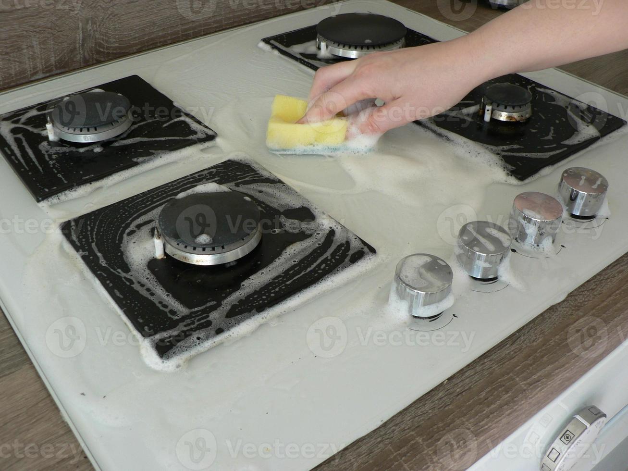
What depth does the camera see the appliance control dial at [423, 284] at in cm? 62.6 centimeters
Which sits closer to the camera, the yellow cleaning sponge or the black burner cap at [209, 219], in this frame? the black burner cap
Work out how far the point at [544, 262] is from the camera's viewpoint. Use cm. 68.1 centimeters
